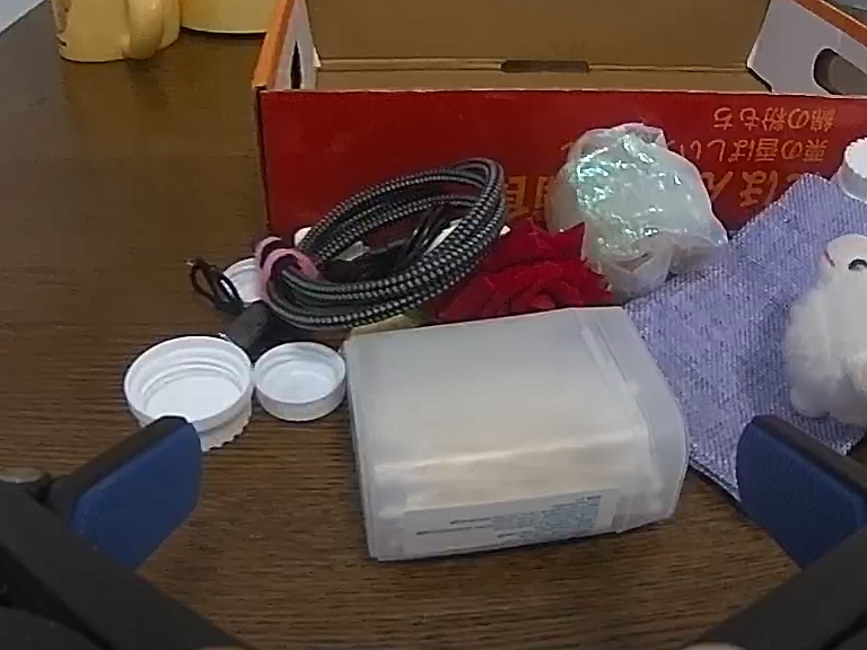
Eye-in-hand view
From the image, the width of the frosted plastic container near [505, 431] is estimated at three inches.
